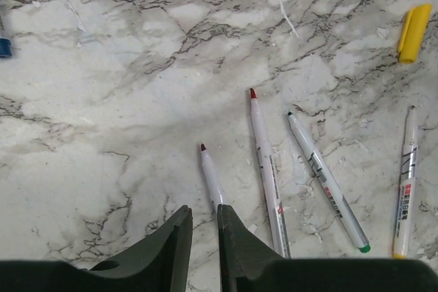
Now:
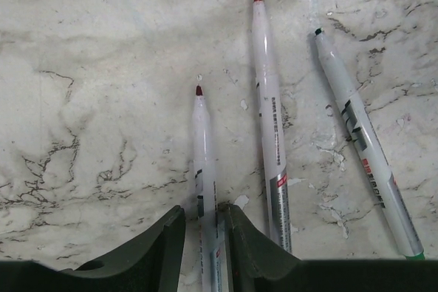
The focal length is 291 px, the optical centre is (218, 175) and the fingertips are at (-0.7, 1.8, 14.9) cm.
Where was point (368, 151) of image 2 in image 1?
[328, 182]
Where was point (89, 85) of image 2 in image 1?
[140, 158]
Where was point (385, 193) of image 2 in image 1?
[341, 207]
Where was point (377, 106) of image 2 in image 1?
[326, 153]
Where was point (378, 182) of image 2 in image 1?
[336, 201]
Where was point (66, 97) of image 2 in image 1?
[123, 169]
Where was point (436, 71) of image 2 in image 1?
[353, 130]
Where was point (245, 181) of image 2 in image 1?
[253, 214]
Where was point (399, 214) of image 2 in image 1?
[351, 219]
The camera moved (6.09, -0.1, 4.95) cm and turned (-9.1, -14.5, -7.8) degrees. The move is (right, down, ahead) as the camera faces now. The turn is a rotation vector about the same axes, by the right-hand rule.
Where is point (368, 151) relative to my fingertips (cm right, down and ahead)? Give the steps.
Match in image 1: (328, 182)
Lens distortion: small
Without the rotation = (328, 182) rotated by (9.1, 14.5, 7.8) degrees = (425, 156)
Disparity in x = 425 - 368 = 57 px
Pixels from centre = 425 - 218 = 207 px
Depth = (focal length * move right - pixels from centre * move ahead) / disparity = (291 * 6.09 - 207 * 4.95) / 57 = (1772.19 - 1024.65) / 57 = 747.54 / 57 = 13.1 cm
Right of the camera = (x - centre x) * depth / focal length = (368 - 218) * 13.1 / 291 = 6.8 cm
Down from the camera = (y - centre y) * depth / focal length = (151 - 175) * 13.1 / 291 = -1.1 cm
From the fingertips = (right, down, depth) - fingertips = (6.8, -1.1, 13.1) - (-0.7, 1.8, 14.9) = (7.5, -2.9, -1.8) cm
Between the fingers? no
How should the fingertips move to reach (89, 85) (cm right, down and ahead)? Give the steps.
Match in image 1: (140, 158)
Lens distortion: small
Without the rotation = (140, 158) rotated by (9.1, 14.5, 7.8) degrees = (221, 107)
Disparity in x = 221 - 89 = 132 px
Pixels from centre = 221 - 218 = 3 px
Depth = (focal length * move right - pixels from centre * move ahead) / disparity = (291 * 6.09 - 3 * 4.95) / 132 = (1772.19 - 14.85) / 132 = 1757.34 / 132 = 13.3 cm
Right of the camera = (x - centre x) * depth / focal length = (89 - 218) * 13.3 / 291 = -5.9 cm
Down from the camera = (y - centre y) * depth / focal length = (85 - 175) * 13.3 / 291 = -4.1 cm
From the fingertips = (right, down, depth) - fingertips = (-5.9, -4.1, 13.3) - (-0.7, 1.8, 14.9) = (-5.2, -5.9, -1.6) cm
Between the fingers? no
